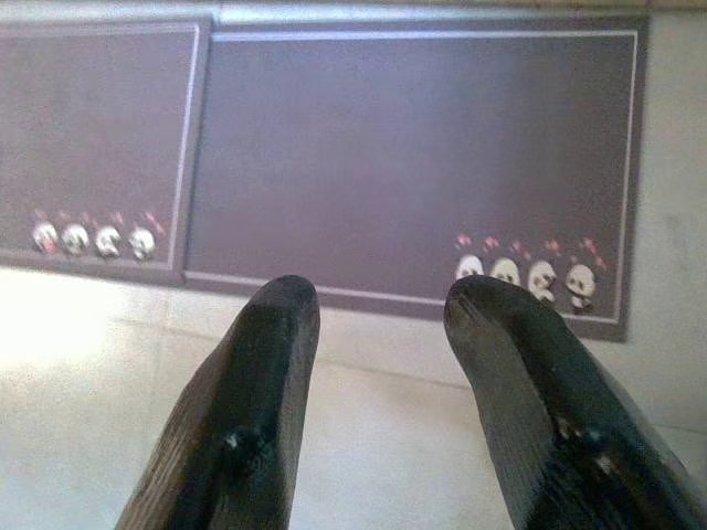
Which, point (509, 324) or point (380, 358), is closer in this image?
point (509, 324)

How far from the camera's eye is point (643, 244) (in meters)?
0.580

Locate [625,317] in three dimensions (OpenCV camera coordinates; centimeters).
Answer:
(34.6, 6.9, 57.7)

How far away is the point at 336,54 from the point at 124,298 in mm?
500

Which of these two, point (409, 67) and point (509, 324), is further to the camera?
point (409, 67)

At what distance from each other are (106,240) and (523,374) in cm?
78.9

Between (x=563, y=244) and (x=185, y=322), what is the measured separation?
559mm

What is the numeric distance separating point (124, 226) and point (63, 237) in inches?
4.54

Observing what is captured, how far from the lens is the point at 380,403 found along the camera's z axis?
0.624 meters

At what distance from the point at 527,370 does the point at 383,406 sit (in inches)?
23.14

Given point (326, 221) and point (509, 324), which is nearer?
point (509, 324)

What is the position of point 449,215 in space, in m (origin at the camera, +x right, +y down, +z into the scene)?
(0.127, -0.067, 0.625)

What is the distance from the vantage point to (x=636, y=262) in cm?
58.0

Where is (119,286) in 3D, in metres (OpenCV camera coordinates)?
(-0.378, 0.036, 0.715)

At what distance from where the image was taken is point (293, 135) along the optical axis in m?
0.672

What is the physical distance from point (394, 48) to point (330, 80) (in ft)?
0.336

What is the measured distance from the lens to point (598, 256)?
584mm

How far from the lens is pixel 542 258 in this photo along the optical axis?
0.597 meters

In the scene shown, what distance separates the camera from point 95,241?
28.65 inches

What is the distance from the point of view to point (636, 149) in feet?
1.922

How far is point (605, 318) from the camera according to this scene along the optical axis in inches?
22.81
